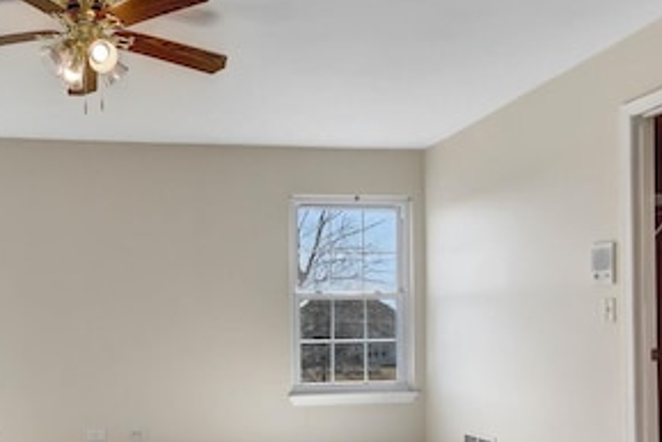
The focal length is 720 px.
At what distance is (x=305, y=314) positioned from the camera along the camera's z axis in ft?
18.2

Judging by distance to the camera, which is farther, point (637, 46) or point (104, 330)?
point (104, 330)

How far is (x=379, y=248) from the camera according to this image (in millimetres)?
5831

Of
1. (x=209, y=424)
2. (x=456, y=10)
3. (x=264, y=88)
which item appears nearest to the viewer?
(x=456, y=10)

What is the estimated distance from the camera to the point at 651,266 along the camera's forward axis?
373cm

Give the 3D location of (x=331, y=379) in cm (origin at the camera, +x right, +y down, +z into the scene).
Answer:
(-1, 123, 553)

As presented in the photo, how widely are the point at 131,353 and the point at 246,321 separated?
2.91 ft

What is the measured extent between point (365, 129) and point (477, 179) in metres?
0.83

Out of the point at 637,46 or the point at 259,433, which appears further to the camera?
the point at 259,433

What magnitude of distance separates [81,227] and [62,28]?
2.25 meters

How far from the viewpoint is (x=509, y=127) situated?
15.8 ft

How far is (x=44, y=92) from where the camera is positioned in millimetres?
4034

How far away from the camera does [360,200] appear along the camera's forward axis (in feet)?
18.9

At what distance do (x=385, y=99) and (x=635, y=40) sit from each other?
1336 millimetres

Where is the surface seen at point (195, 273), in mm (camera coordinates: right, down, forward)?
(-1008, 392, 5213)

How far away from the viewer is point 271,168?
5515mm

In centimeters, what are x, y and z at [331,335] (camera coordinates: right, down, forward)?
(-2, 90, 558)

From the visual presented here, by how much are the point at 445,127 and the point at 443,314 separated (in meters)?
1.36

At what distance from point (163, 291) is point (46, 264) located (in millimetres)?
862

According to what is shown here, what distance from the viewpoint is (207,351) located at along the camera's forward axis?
16.9 feet

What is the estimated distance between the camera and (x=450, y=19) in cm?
348

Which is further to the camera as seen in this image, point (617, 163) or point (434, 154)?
point (434, 154)

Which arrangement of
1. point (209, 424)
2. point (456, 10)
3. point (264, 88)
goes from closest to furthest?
point (456, 10), point (264, 88), point (209, 424)
